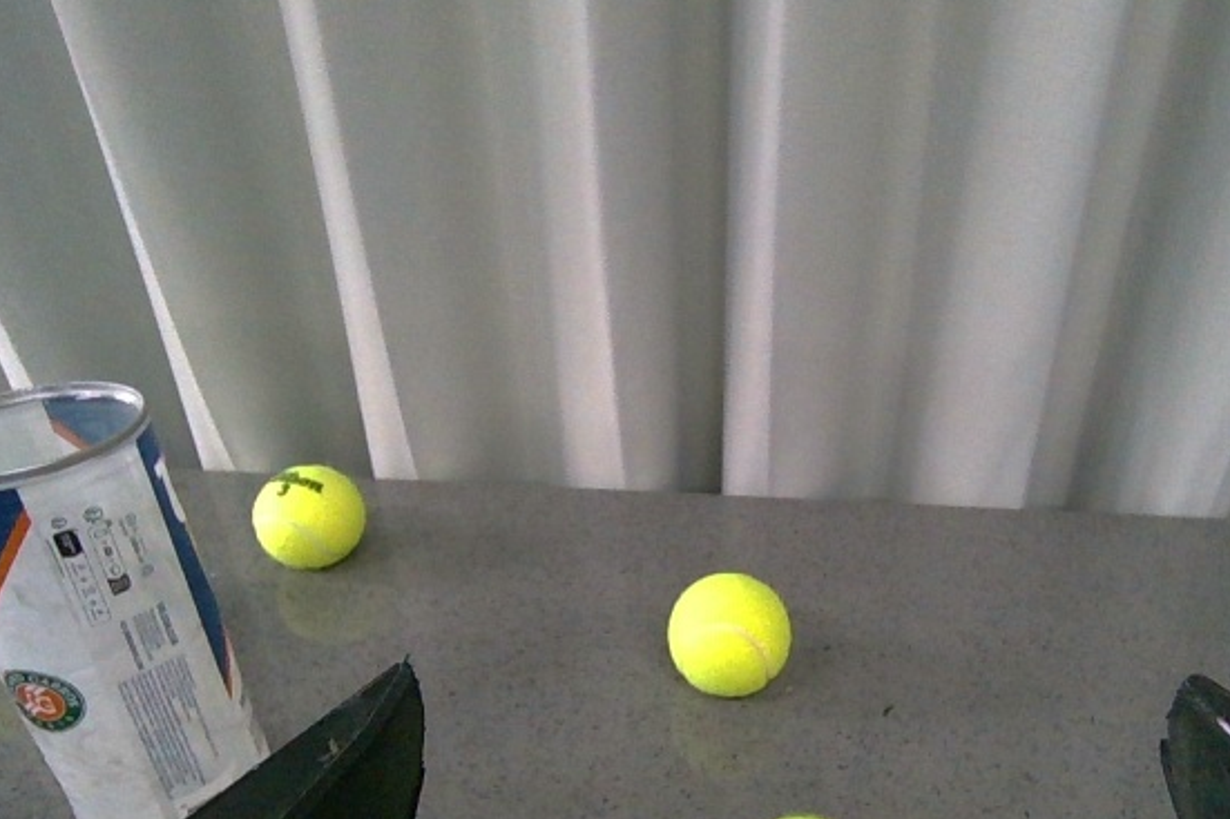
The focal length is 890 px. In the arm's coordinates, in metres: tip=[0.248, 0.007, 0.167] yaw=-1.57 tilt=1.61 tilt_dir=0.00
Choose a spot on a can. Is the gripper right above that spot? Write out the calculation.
Can: at (103, 621)
Spot straight below the gripper: below the picture
Offset right in the picture ≈ -0.228 m
Offset up in the picture ≈ 0.180 m
Picture right, in the arm's axes = (cos(yaw), sin(yaw)) = (cos(-1.57), sin(-1.57)) = (0.001, -1.000)
Picture up, in the arm's axes = (-sin(yaw), cos(yaw)) = (1.000, 0.001)
Move = offset right × picture right + offset up × picture up = -0.228 × (0.001, -1.000) + 0.180 × (1.000, 0.001) = (0.180, 0.228) m
New position = tip + move = (0.248, 0.007) + (0.180, 0.228) = (0.428, 0.235) m
Distance to move = √(0.180² + 0.228²) = 0.290 m
Lined up (within 0.02 m)? 0.290 ≥ 0.02, so no
